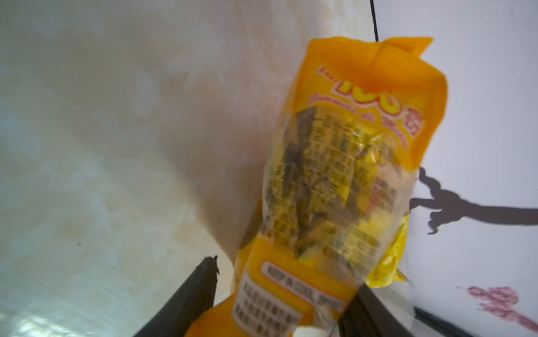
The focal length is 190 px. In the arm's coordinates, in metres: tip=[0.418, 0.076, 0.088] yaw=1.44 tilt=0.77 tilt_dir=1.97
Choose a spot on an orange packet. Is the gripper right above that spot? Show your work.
Orange packet: pixel (349, 146)
Going straight down, the gripper lands at: (209, 219)
Offset right in the picture ≈ 0.010 m
Offset up in the picture ≈ 0.058 m
Picture right, in the arm's axes = (cos(yaw), sin(yaw)) = (cos(1.44), sin(1.44)) = (0.130, 0.991)
Picture up, in the arm's axes = (-sin(yaw), cos(yaw)) = (-0.991, 0.130)
Move = offset right · picture right + offset up · picture up = 0.010 · (0.130, 0.991) + 0.058 · (-0.991, 0.130) = (-0.056, 0.017) m
Goal = tip + move = (0.418, 0.076) + (-0.056, 0.017) = (0.362, 0.093) m
Distance to move = √((-0.056)² + 0.017²) = 0.059 m
Lined up (within 0.02 m)? 0.059 ≥ 0.02, so no
